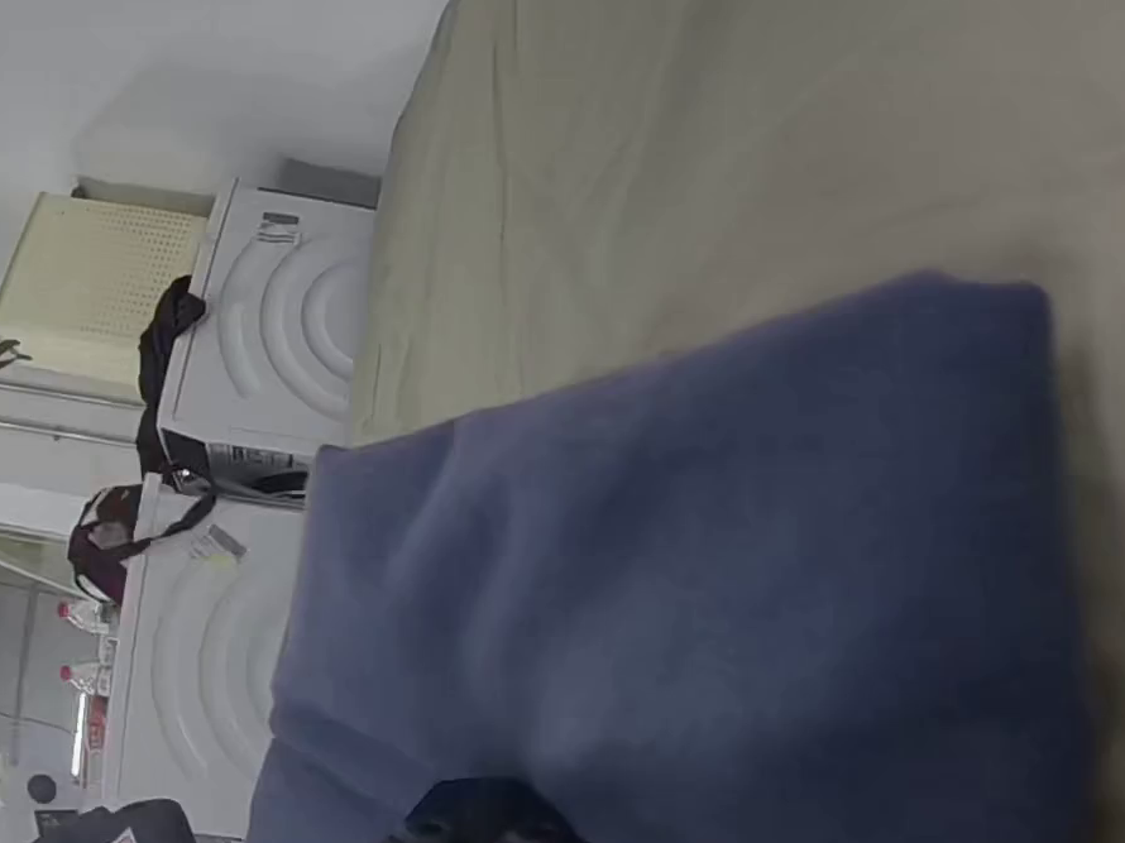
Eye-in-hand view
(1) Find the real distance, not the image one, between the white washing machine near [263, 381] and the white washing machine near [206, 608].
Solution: 409 mm.
